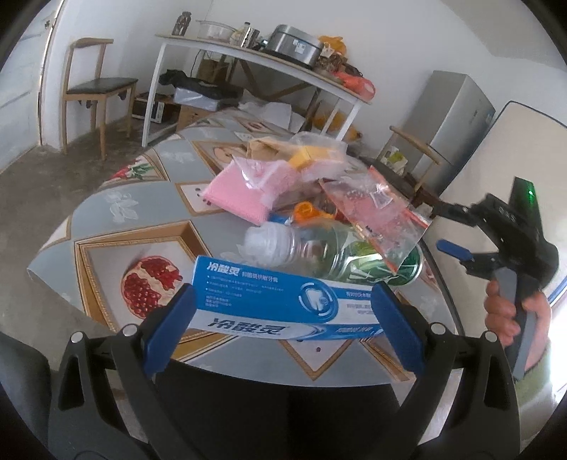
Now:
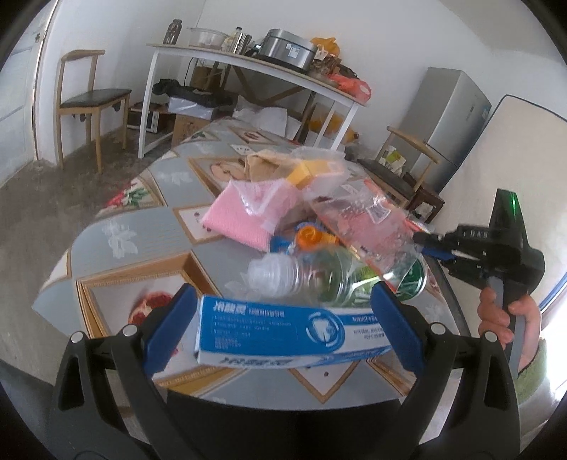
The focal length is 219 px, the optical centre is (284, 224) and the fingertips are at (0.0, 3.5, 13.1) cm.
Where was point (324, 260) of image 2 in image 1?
[321, 235]
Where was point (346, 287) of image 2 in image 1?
[340, 260]
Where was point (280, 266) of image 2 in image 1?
[276, 233]
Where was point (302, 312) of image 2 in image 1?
[295, 280]
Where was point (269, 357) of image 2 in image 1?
[260, 322]
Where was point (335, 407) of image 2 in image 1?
[327, 386]
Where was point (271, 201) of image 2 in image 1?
[271, 178]
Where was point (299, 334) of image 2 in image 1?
[291, 301]
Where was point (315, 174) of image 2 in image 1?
[315, 159]
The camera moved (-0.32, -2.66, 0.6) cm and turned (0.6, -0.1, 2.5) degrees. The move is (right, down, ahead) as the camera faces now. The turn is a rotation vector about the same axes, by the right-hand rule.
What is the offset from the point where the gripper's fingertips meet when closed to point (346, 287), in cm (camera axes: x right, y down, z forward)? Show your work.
Same point in image 1: (340, 260)
Lens distortion: too large to triangulate
Estimated depth: about 19.4 cm
Right of the camera: about 5.8 cm
Down from the camera: about 5.9 cm
Offset = (right, down, depth) - fingertips = (5.8, 5.9, 19.4) - (0.0, 3.5, 13.1) = (5.8, 2.4, 6.3) cm
Would the fingertips close on that exact spot? no
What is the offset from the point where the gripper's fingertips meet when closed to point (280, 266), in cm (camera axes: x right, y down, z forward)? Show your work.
Same point in image 1: (276, 233)
Lens distortion: small
Corrected for the turn = (276, 233) rotated by (-0.6, 0.1, -2.5) degrees = (277, 236)
Parallax in y = 236 - 266 = -30 px
Pixels from centre = 236 - 224 = 12 px
Depth = (focal length * move down - pixels from centre * move ahead) / parallax = (219 * (-2.66) - 12 * 0.6) / (-30) = (-582.54 - 7.2) / (-30) = -589.74 / (-30) = 19.7 cm
Right of the camera = (x - centre x) * depth / focal length = (280 - 284) * 19.7 / 219 = -0.4 cm
Down from the camera = (y - centre y) * depth / focal length = (266 - 224) * 19.7 / 219 = 3.8 cm
Offset = (right, down, depth) - fingertips = (-0.4, 3.8, 19.7) - (0.0, 3.5, 13.1) = (-0.4, 0.3, 6.6) cm
Would the fingertips close on that exact spot? no
